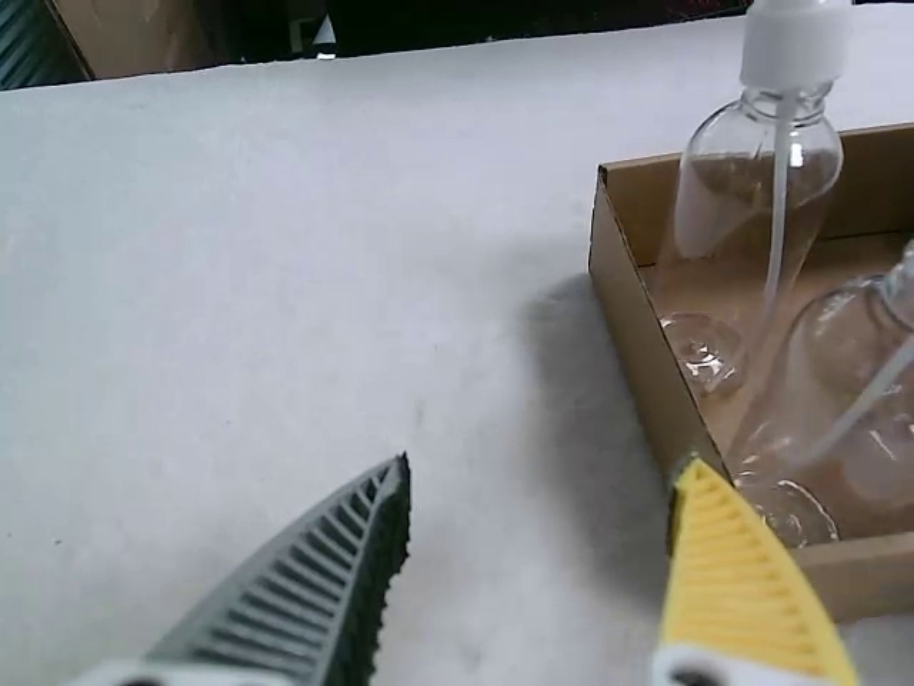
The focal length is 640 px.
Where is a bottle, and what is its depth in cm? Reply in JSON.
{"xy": [760, 167], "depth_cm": 18.2}
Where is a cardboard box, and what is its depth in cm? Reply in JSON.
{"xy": [861, 578], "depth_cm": 17.4}
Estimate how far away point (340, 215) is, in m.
0.348
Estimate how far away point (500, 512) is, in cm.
23.2
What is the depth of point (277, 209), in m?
0.355
